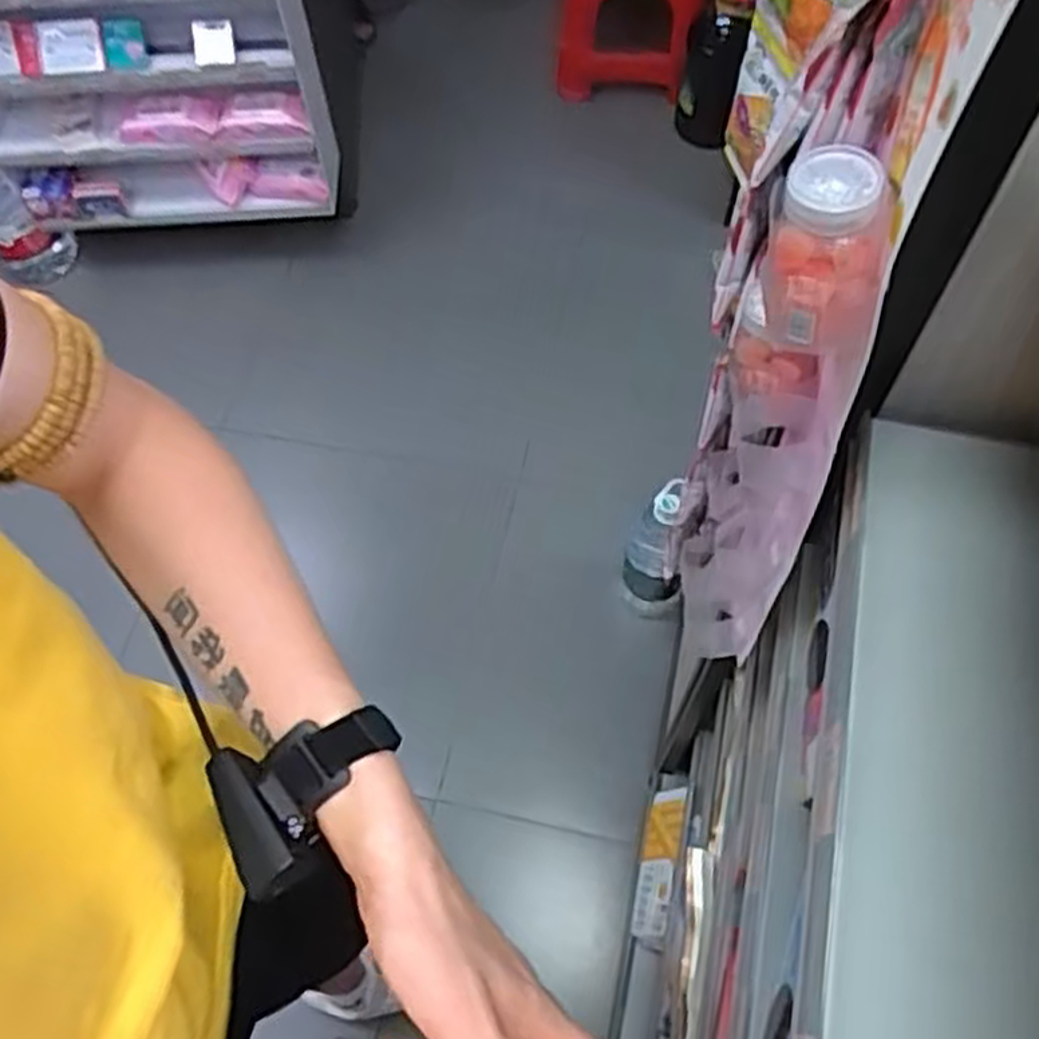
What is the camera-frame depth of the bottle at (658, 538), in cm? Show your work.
Opposite edges: (668, 480), (659, 616)
Real size across the line of sight: about 21.3 cm
Size in pixels = sqrt((668 - 659)^2 + (616 - 480)^2) = 136 px
Focal length: about 950 px
Distance from the camera = focal length * real size / size in pixels = 950 * 21.3 / 136 = 148.8 cm
